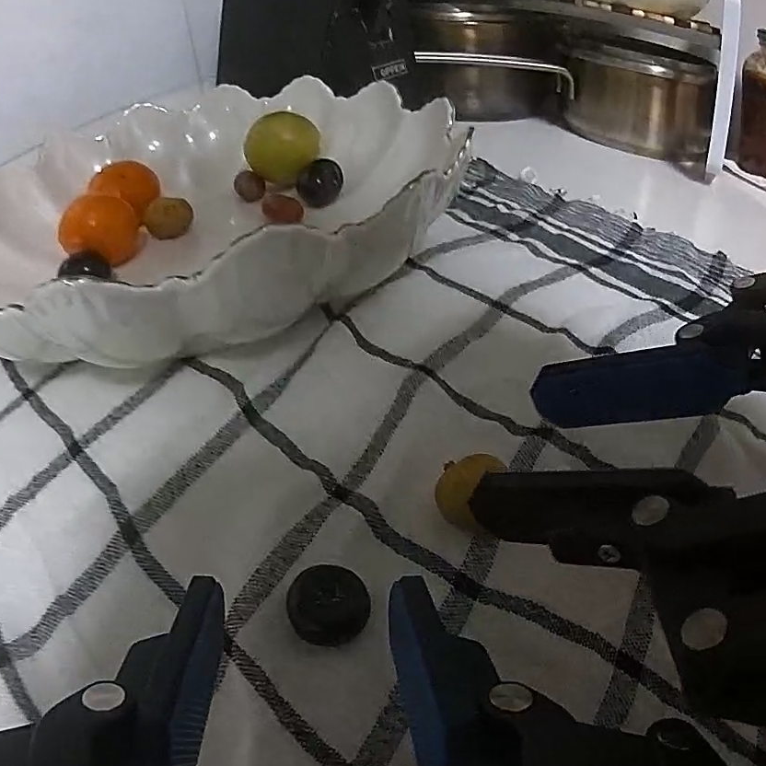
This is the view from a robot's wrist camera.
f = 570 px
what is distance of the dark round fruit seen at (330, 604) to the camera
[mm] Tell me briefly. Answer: Maybe 142 mm.
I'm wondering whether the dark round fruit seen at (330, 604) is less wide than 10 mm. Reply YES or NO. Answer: NO
